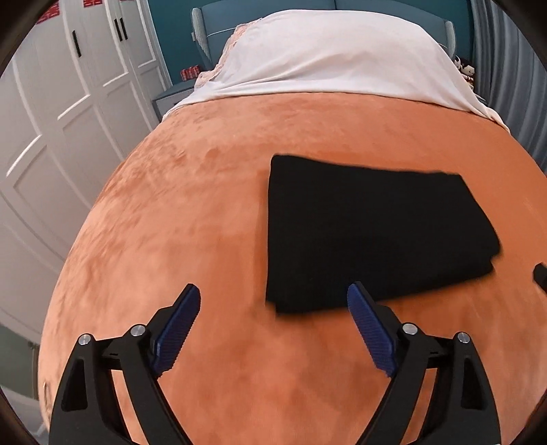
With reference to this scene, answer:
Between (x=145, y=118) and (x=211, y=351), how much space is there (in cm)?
165.1

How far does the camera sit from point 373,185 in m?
0.262

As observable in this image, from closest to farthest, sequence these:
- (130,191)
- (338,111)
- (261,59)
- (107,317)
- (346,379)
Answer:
(346,379), (107,317), (130,191), (338,111), (261,59)

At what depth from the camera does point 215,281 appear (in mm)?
248

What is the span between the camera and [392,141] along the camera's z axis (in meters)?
0.395

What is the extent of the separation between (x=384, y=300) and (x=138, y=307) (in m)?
0.308

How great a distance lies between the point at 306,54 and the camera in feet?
1.947

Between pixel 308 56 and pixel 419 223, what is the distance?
2.479 feet

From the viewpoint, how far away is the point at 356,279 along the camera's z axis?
195mm

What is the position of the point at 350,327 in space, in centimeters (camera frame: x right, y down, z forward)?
(7.8, 10.2, 19.4)

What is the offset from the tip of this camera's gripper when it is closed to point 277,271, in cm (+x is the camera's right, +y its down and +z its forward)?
(0.2, 0.9, 8.7)

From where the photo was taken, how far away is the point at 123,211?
0.357 m

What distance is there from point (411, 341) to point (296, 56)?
896 millimetres

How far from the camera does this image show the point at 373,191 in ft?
0.836

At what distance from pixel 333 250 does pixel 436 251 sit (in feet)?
0.409

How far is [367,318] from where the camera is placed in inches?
3.47

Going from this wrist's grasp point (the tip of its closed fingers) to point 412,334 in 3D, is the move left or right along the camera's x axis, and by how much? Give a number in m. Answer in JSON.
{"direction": "right", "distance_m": 0.056}

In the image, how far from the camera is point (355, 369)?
0.166 m

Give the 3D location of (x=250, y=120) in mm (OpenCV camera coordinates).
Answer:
(-70, -300, 524)

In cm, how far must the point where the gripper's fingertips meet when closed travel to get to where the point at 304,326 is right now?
10.2

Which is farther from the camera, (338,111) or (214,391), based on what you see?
(338,111)

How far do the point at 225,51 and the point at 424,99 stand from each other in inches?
41.33

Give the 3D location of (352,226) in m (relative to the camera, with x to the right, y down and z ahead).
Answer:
(0.087, -0.004, 0.230)

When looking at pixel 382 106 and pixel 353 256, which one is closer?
pixel 353 256

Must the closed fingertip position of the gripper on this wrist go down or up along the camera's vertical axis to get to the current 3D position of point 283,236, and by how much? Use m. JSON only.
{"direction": "up", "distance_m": 0.027}

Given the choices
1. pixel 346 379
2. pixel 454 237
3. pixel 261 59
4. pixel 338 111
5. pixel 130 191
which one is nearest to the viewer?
pixel 346 379
